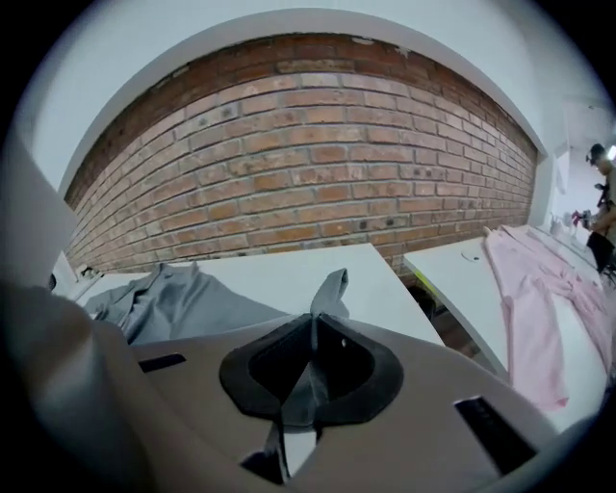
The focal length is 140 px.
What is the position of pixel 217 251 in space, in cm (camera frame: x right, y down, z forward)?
(-36.9, 2.2, 48.5)

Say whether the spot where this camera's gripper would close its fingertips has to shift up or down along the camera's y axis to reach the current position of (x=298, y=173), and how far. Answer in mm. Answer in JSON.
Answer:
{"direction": "up", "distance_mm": 268}

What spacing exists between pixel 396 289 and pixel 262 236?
16.57 inches

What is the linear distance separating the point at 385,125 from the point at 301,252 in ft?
1.578

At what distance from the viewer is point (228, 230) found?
1.498ft

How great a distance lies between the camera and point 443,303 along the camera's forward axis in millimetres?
203

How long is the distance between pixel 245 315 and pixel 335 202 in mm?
394

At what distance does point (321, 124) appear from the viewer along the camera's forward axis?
347mm

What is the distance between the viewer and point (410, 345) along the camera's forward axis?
0.061m

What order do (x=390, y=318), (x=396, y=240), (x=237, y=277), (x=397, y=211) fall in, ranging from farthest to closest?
(x=396, y=240), (x=397, y=211), (x=237, y=277), (x=390, y=318)

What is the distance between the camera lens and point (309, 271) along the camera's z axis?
13.20 inches

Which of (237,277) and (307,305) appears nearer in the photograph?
(307,305)

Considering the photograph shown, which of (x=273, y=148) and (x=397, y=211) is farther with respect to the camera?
(x=397, y=211)

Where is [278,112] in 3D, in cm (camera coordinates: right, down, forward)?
(-10.4, -38.0, 31.9)

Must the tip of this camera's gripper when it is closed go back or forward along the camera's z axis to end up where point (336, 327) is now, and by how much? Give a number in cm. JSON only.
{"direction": "back", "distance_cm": 2.4}

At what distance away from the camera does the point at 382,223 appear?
1.633 ft

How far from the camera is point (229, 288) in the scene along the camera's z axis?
295 mm

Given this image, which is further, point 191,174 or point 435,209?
point 435,209

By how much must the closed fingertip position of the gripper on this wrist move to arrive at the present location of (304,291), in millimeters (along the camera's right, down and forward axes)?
(-14, 36, 172)

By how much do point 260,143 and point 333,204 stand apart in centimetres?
28.9

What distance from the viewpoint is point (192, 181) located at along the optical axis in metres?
0.370

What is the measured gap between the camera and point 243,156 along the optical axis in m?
0.364

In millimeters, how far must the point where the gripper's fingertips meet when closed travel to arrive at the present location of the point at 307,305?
149

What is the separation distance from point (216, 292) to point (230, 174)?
1.113 feet

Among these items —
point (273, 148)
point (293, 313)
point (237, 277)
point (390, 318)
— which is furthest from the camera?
point (273, 148)

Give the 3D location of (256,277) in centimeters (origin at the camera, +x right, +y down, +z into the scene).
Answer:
(-14.0, 7.6, 32.9)

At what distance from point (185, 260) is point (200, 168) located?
0.379 m
